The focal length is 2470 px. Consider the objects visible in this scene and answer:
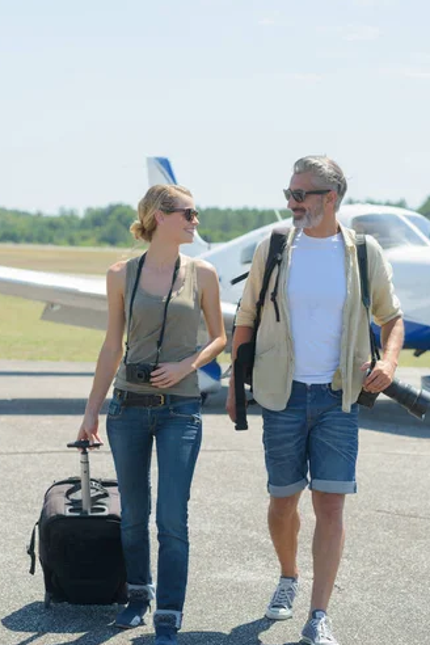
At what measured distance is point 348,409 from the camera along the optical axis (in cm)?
947

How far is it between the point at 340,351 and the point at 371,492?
22.2ft

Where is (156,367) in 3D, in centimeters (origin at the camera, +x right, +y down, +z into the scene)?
(-22, 17, 937)

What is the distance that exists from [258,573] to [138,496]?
7.33 feet

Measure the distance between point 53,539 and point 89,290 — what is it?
18.7 m

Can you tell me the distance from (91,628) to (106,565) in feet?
1.03

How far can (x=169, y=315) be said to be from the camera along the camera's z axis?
31.1 ft

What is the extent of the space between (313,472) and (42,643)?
4.05ft

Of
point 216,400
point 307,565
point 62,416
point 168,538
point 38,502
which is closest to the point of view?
point 168,538

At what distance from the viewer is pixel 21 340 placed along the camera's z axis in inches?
1880

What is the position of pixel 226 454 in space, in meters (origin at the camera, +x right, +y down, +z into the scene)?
(0.09, 1.03, 19.26)

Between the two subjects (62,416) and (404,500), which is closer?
(404,500)

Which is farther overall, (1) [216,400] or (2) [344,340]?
(1) [216,400]

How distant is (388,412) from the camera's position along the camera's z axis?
1039 inches

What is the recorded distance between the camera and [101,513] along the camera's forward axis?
1033 cm

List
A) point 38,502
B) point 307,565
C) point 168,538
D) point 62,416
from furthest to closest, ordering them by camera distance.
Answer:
point 62,416
point 38,502
point 307,565
point 168,538

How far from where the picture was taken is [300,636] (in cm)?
976

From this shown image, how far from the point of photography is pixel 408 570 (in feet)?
39.4

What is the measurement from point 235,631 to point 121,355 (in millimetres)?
1195

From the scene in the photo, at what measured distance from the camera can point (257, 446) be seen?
20.2 meters

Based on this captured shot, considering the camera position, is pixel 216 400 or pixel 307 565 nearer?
pixel 307 565

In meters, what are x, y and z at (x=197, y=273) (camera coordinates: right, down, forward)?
(-0.07, -0.19, 9.74)

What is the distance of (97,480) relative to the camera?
440 inches
